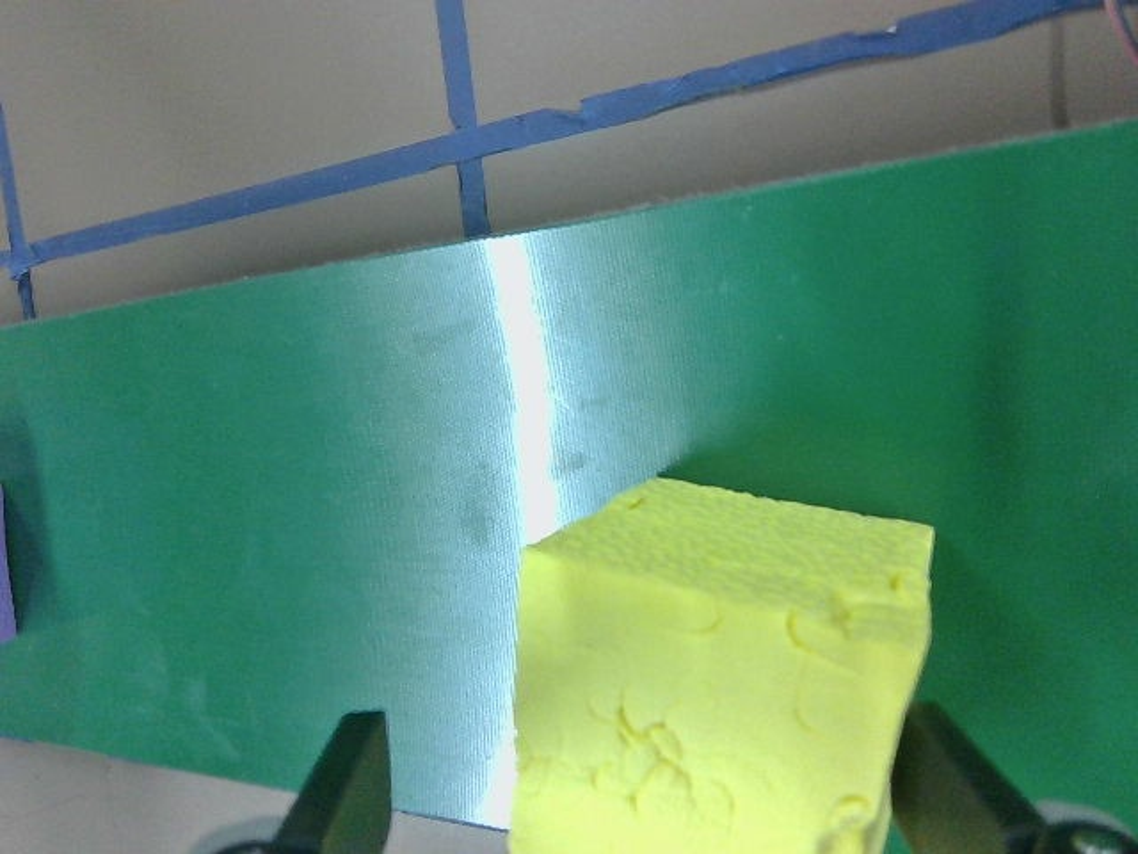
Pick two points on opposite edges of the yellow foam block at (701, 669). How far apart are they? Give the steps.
Actual size ≈ 5.9 cm
Endpoints: (518, 663), (916, 677)
Apparent size = √((916 − 518)² + (677 − 663)²) = 398 px
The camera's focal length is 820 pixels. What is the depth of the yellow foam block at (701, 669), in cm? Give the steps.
Distance from the camera = focal length × actual size / apparent size = 820 × 5.9 / 398 = 12.2 cm
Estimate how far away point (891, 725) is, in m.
0.11
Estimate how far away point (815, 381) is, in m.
0.16
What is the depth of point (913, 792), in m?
0.12
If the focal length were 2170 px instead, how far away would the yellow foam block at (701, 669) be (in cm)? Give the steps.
Distance from the camera = focal length × actual size / apparent size = 2170 × 5.9 / 398 = 32.2 cm
